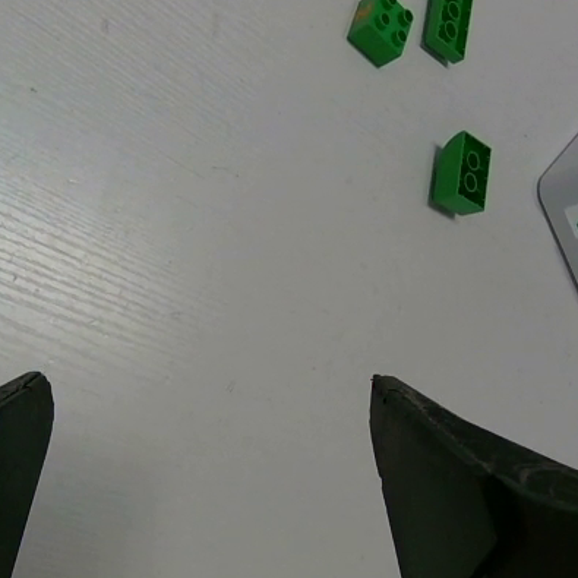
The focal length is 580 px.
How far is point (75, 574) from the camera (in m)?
0.259
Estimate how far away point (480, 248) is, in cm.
42.7
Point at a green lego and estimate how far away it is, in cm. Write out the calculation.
Pixel: (381, 24)
Endpoints: (358, 50), (402, 6)
Span in the image = sqrt((402 - 358)^2 + (50 - 6)^2) = 62 px
Real span: about 3.9 cm
Depth = focal length * real span / span in the image = 580 * 3.9 / 62 = 36.5 cm
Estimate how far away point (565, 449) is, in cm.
47.8
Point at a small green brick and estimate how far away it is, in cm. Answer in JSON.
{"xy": [439, 28], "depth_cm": 39.8}
